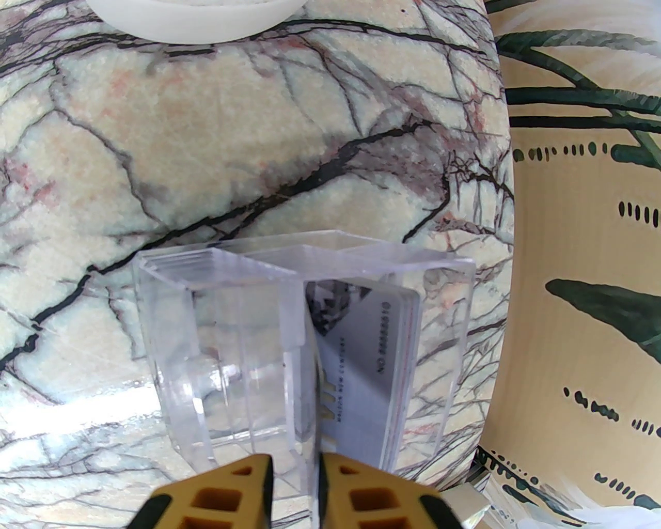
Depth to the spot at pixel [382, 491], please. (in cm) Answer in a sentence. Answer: Measured from the camera, the spot at pixel [382, 491] is 6.3 cm away.
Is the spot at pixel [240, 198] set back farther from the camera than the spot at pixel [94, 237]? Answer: yes
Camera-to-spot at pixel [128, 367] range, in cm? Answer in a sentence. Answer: From where the picture was taken, the spot at pixel [128, 367] is about 13.6 cm away.
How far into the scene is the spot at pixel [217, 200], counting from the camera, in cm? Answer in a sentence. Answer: Measured from the camera, the spot at pixel [217, 200] is 13.7 cm away.
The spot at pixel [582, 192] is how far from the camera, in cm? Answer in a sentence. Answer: The spot at pixel [582, 192] has a depth from the camera of 20.9 cm.
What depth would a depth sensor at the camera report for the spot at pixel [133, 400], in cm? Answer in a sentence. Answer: The spot at pixel [133, 400] appears at a camera distance of 14.0 cm.
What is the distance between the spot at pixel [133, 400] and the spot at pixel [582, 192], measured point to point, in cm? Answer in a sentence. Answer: The segment joining the spot at pixel [133, 400] and the spot at pixel [582, 192] has a length of 35.0 cm.
